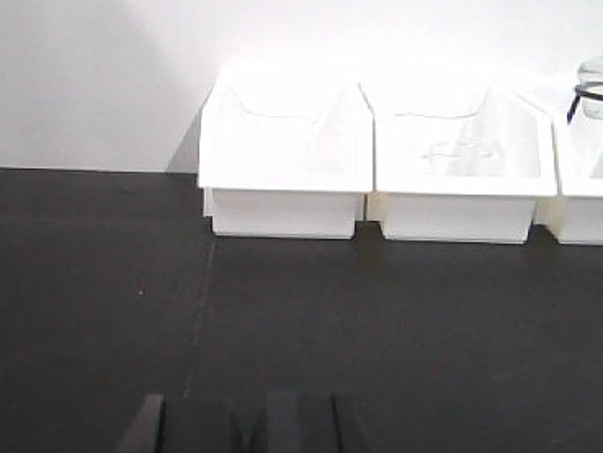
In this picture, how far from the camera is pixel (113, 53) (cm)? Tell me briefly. The range from the camera to pixel (113, 53) is 87.9 centimetres.
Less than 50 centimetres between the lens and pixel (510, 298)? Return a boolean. false
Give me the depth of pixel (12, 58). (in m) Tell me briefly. Along the camera's viewing axis, pixel (12, 58) is 0.877 metres out.
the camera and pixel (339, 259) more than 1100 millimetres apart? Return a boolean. false
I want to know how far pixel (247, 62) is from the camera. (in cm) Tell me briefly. The distance from the camera to pixel (247, 62) is 88.9 centimetres.
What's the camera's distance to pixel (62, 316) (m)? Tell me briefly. Relative to the camera, pixel (62, 316) sits at a depth of 0.575 metres.
